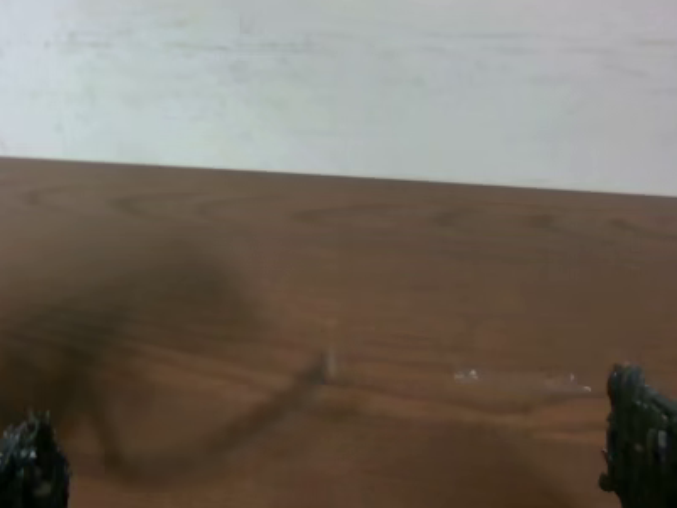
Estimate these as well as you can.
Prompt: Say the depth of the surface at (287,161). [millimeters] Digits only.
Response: 628

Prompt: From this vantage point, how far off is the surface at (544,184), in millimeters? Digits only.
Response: 598

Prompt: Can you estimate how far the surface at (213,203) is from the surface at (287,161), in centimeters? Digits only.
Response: 10.8

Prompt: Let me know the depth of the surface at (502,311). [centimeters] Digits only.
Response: 41.3

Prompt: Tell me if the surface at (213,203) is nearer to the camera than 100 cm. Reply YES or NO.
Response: YES.

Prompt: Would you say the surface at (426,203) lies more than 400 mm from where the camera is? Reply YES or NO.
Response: YES.

